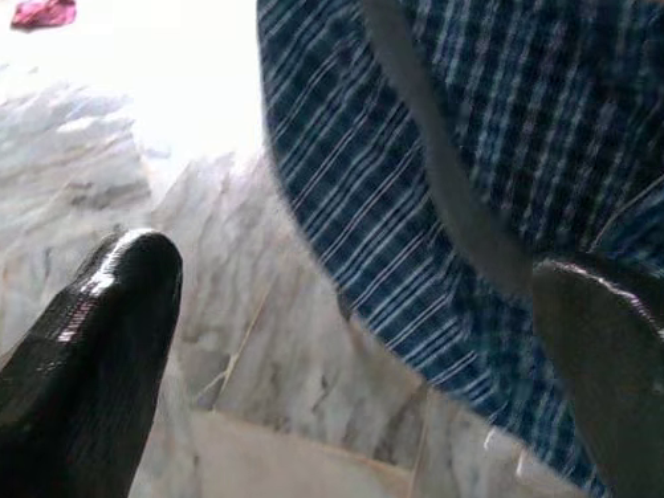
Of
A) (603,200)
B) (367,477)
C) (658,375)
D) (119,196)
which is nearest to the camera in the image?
(658,375)

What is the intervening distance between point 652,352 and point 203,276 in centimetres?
94.6

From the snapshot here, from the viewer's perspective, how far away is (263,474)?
0.766 m

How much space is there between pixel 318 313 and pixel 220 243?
0.249 m

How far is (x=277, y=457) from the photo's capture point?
30.67 inches

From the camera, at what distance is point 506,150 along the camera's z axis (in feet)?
0.763

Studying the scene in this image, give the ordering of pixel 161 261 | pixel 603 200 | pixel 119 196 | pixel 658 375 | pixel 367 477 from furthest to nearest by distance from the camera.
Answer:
1. pixel 119 196
2. pixel 367 477
3. pixel 603 200
4. pixel 161 261
5. pixel 658 375

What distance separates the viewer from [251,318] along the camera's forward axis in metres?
0.915

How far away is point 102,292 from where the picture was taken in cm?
7.4

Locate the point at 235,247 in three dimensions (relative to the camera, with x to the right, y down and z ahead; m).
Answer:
(-0.183, -0.004, 1.008)

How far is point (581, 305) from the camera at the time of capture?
0.284ft

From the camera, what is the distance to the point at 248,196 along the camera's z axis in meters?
1.086

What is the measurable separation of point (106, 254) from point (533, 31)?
0.195 m

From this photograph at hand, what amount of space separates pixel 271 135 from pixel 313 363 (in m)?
0.639

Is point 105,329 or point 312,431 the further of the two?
point 312,431

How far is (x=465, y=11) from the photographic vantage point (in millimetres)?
216

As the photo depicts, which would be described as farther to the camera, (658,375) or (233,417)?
(233,417)

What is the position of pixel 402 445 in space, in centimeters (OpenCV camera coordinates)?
(10.0, 28.0, 77.4)

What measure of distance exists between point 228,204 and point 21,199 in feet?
1.541

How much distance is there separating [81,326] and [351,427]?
77.3cm

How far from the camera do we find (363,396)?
820 millimetres

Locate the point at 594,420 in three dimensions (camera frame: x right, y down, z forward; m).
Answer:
(0.040, 0.026, 0.083)

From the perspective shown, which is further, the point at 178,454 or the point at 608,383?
the point at 178,454
